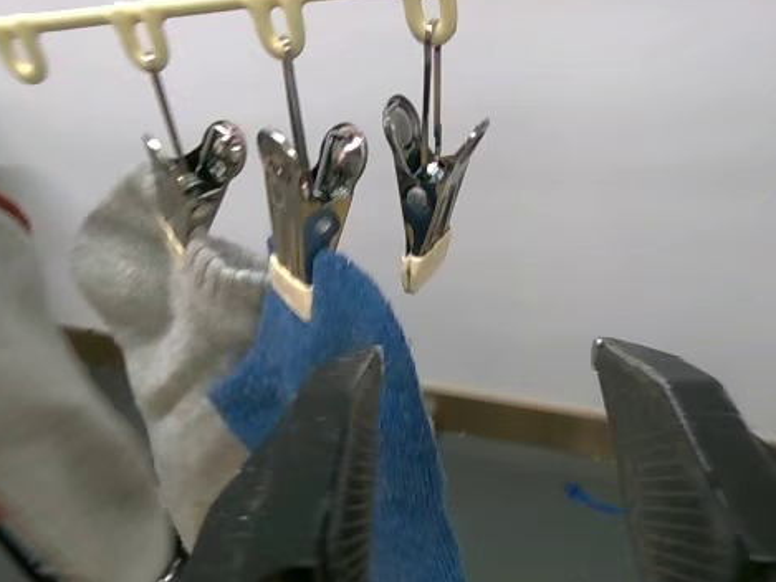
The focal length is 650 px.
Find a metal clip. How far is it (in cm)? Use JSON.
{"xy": [308, 197], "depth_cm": 19.6}
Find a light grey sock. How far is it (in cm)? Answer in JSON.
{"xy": [179, 313], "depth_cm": 25.1}
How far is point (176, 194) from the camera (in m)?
0.23
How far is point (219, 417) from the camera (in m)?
0.25
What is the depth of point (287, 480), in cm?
6.8
